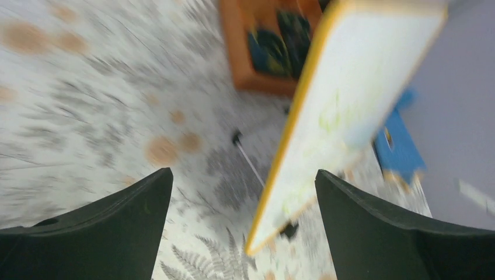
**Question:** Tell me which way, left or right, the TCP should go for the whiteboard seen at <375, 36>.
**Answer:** Right.

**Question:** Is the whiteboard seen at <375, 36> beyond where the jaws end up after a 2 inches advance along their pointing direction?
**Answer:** Yes.

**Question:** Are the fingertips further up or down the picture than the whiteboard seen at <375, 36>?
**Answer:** Down.

